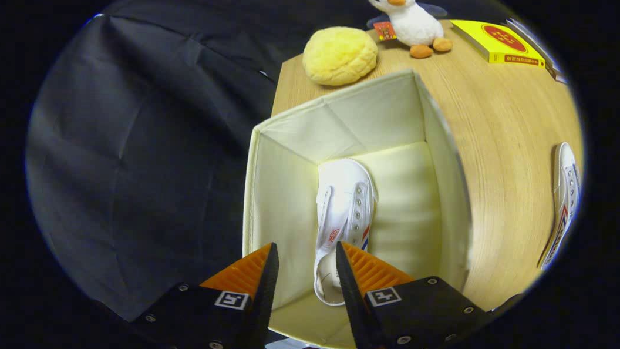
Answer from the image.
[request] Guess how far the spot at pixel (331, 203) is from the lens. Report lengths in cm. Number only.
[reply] 26
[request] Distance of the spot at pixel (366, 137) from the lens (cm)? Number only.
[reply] 24
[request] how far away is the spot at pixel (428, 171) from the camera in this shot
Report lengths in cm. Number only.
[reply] 23
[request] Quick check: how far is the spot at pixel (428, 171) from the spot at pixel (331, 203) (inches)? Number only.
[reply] 6
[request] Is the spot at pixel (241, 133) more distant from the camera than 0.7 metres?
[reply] yes
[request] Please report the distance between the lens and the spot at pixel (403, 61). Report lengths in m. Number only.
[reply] 0.30
